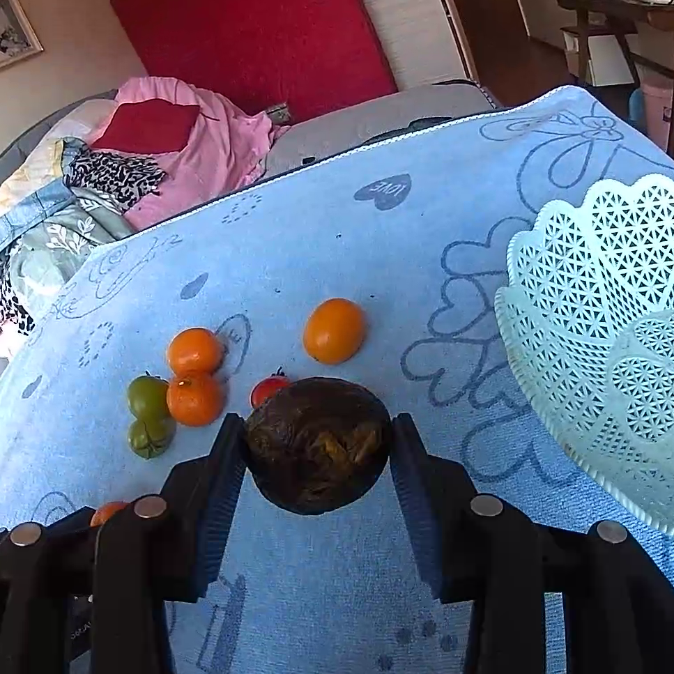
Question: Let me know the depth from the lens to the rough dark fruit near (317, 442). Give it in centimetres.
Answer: 10.5

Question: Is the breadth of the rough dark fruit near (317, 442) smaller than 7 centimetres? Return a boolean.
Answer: true

